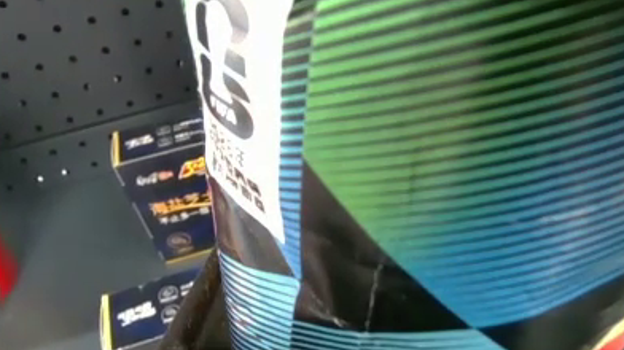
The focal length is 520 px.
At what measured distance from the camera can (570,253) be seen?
0.044m

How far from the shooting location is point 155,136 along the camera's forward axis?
0.357 meters

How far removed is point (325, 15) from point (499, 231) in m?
0.023

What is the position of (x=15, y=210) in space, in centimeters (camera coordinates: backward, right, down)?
(-46.5, -25.8, 3.2)

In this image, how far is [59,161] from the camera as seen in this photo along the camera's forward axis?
0.468 m

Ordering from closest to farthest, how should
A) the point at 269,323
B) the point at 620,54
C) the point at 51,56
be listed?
1. the point at 620,54
2. the point at 269,323
3. the point at 51,56

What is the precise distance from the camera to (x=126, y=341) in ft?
0.809

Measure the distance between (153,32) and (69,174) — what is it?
154mm

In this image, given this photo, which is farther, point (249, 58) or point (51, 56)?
point (51, 56)

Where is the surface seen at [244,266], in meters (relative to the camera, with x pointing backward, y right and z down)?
(-0.056, -0.007, 0.010)

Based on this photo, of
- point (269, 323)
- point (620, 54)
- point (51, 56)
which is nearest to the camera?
point (620, 54)

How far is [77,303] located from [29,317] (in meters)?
0.035

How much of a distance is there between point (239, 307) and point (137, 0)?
38.9 centimetres

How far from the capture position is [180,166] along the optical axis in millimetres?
354

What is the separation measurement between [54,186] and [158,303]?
0.886 ft

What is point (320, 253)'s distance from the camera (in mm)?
50

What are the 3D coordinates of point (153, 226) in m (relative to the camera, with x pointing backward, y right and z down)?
(-0.384, -0.114, 0.038)

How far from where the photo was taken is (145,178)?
35.4 cm

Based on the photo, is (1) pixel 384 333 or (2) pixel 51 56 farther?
(2) pixel 51 56

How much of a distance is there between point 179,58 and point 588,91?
1.427ft

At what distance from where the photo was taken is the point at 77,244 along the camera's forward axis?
0.430 meters

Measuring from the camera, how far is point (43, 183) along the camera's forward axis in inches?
18.68

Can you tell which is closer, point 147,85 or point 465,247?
point 465,247
